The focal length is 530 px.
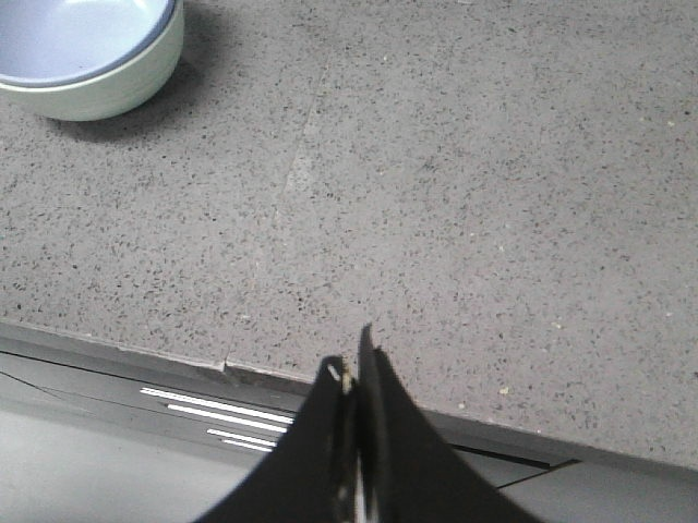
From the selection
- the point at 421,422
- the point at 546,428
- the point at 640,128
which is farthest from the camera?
the point at 640,128

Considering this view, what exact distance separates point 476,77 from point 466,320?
0.169m

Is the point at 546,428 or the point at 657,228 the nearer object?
the point at 546,428

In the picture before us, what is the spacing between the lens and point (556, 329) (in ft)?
0.879

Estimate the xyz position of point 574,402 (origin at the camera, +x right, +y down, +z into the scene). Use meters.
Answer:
(0.103, 0.071, 0.251)

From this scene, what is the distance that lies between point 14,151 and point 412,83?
0.844 ft

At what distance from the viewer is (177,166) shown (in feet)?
1.076

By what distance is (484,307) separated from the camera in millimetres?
275

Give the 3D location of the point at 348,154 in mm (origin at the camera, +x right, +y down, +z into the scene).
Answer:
(-3, -59, 326)

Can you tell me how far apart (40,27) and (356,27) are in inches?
8.39

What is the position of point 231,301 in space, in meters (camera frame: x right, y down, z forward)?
(-0.064, 0.027, 0.284)

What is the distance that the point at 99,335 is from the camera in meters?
0.279

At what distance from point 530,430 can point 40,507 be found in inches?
46.16

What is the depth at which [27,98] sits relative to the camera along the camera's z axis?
0.973ft

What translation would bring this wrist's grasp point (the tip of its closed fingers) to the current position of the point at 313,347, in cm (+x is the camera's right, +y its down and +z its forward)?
(-2.1, 1.7, 15.3)

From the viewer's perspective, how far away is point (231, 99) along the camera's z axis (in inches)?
13.83

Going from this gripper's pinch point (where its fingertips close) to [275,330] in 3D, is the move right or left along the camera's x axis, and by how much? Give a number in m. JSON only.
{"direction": "left", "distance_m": 0.041}

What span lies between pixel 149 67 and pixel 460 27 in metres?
0.207

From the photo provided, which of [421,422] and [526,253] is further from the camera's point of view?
[526,253]

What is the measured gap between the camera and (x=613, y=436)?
0.244 m

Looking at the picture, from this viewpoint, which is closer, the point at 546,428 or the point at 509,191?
the point at 546,428

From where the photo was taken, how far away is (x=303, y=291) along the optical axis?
0.934 feet

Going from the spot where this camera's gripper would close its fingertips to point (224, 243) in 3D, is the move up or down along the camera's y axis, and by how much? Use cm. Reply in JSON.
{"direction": "up", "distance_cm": 3.5}

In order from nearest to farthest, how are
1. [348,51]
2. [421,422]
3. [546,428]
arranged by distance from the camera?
1. [421,422]
2. [546,428]
3. [348,51]

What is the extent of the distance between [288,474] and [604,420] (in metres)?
0.220

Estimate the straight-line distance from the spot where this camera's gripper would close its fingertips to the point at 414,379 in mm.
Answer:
149

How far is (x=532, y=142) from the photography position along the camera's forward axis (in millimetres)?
323
